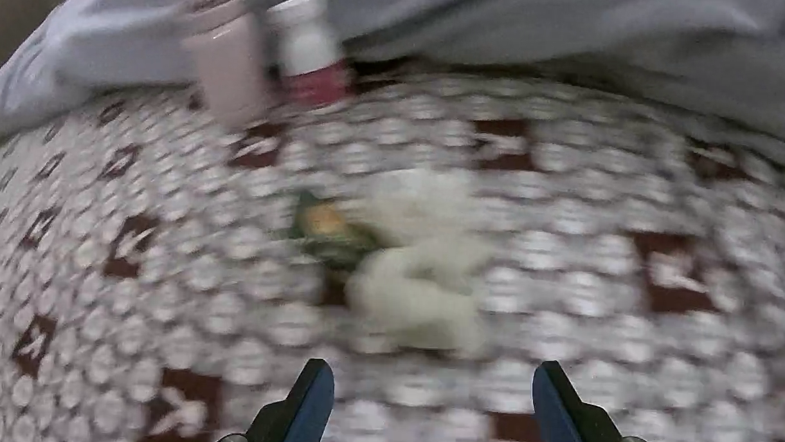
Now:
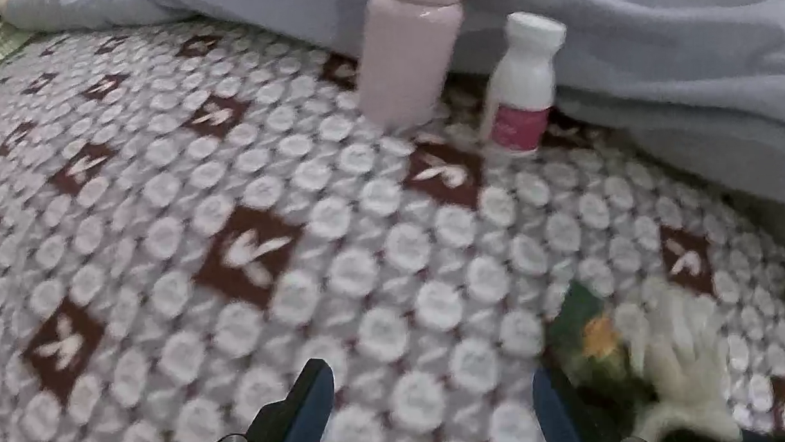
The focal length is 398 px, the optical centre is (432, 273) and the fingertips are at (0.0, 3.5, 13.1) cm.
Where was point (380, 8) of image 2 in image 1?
[191, 45]
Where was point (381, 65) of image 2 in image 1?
[214, 83]
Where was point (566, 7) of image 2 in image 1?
out of view
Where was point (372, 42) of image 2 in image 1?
[201, 69]
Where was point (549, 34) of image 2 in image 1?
[299, 7]
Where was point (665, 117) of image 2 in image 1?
[439, 24]
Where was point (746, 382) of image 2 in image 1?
[587, 245]
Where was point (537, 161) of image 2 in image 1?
[346, 108]
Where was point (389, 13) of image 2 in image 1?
[197, 45]
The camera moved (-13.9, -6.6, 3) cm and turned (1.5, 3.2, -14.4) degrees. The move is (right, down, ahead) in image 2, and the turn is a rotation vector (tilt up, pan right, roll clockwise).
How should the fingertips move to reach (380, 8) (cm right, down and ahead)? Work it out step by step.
Match in image 1: (191, 45)
Lens distortion: too large to triangulate
Depth ≈ 22.3 cm
Right of the camera ≈ -3.5 cm
Down from the camera ≈ -17.9 cm
Offset = (right, down, depth) - fingertips = (-3.5, -17.9, 22.3) - (0.0, 3.5, 13.1) = (-3.5, -21.4, 9.2) cm
Between the fingers? no
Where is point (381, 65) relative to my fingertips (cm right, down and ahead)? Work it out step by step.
Match in image 1: (214, 83)
Lens distortion: too large to triangulate
Depth ≈ 25.8 cm
Right of the camera ≈ -3.7 cm
Down from the camera ≈ -15.0 cm
Offset = (right, down, depth) - fingertips = (-3.7, -15.0, 25.8) - (0.0, 3.5, 13.1) = (-3.7, -18.5, 12.7) cm
Between the fingers? no
